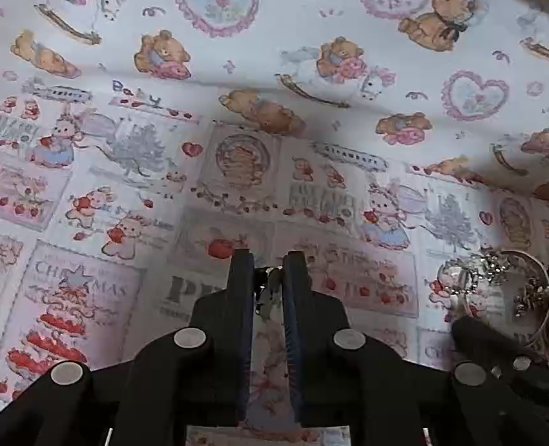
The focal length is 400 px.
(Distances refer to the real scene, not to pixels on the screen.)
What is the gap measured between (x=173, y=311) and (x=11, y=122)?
14.3cm

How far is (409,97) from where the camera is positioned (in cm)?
18.1

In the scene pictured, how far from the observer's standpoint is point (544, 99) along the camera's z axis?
16.6cm

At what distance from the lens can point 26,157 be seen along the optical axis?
17.3cm

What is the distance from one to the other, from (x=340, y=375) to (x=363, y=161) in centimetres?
15.7

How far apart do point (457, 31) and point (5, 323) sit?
0.750 ft

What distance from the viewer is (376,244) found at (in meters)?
0.190

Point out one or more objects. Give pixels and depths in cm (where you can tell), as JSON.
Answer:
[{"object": "bangle", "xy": [511, 297]}, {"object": "small silvery trinket", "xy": [266, 292]}, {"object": "printed cloth", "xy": [199, 38], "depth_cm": 16.4}]

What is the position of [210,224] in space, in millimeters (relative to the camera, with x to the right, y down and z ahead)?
(-28, 1, 175)

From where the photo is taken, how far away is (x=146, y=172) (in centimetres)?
18.4

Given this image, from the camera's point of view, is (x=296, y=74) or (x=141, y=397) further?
(x=296, y=74)

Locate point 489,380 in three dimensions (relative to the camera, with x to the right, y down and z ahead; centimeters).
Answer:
(4.3, 3.4, 6.8)

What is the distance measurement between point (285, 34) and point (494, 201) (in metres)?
0.165

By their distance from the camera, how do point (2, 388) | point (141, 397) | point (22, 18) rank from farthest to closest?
point (22, 18), point (2, 388), point (141, 397)

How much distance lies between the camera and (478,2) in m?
0.130

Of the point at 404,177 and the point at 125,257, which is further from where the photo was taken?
the point at 404,177

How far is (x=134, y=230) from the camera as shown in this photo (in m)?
0.165

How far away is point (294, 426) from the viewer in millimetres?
137
